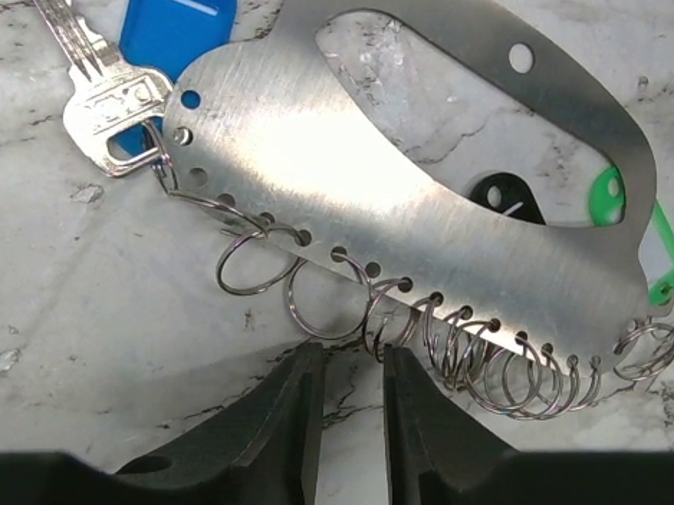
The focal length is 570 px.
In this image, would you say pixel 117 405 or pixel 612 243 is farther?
pixel 612 243

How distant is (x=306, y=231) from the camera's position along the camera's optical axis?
0.479ft

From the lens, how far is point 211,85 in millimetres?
138

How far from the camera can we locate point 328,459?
0.523ft

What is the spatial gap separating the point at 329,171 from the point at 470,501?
11.3cm

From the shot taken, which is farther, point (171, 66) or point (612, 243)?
point (612, 243)

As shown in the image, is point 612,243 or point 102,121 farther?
point 612,243

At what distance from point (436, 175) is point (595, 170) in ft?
0.172

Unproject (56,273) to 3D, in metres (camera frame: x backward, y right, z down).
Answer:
(-0.136, -0.065, 0.005)

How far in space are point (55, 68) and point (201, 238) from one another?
0.159 ft

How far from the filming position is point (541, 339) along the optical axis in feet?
0.530

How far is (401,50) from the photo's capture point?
0.485ft

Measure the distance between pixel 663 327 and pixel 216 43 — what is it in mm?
163

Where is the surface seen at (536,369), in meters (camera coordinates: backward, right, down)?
(-0.169, 0.062, 0.036)

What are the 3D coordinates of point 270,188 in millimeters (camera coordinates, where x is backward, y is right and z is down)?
(-143, -16, -16)

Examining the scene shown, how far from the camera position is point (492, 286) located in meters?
0.157

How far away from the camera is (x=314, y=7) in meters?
0.141

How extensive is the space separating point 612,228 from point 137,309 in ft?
0.452

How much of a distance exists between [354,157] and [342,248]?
0.078ft

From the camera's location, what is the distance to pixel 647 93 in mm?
167

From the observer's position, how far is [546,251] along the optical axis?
0.526 ft
